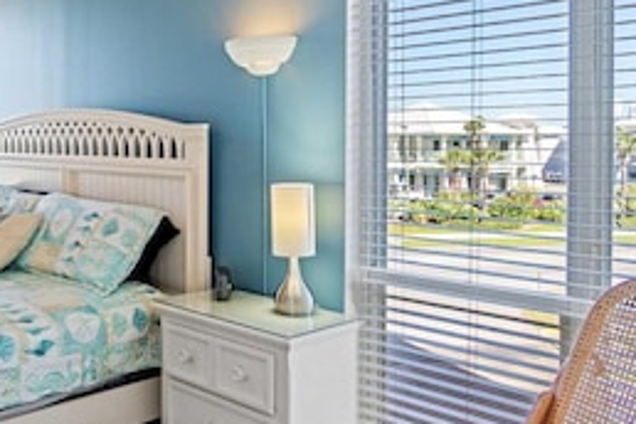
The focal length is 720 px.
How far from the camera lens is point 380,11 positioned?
284 cm

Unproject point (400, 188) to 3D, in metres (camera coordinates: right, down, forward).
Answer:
(0.29, -0.10, 2.86)

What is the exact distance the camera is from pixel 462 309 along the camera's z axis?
8.97 feet

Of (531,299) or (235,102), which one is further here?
(235,102)

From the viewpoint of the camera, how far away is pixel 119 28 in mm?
3737

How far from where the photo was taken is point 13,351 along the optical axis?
252 centimetres

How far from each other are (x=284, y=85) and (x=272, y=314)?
37.8 inches

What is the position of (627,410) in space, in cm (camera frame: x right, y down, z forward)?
(69, 45, 195)

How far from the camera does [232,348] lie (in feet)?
8.86

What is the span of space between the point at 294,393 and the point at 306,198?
2.27ft

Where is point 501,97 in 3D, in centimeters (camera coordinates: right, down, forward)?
(59, -40, 258)

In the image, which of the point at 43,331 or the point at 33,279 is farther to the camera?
the point at 33,279

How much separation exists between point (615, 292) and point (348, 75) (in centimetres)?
128

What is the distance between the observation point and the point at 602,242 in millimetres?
2435

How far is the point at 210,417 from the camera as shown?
2793 millimetres

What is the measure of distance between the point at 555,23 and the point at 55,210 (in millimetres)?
2335

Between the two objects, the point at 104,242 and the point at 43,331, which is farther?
the point at 104,242

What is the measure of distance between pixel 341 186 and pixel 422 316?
57 cm

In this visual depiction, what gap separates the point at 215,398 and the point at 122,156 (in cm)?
141

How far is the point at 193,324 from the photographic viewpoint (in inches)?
111

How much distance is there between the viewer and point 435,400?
9.23ft
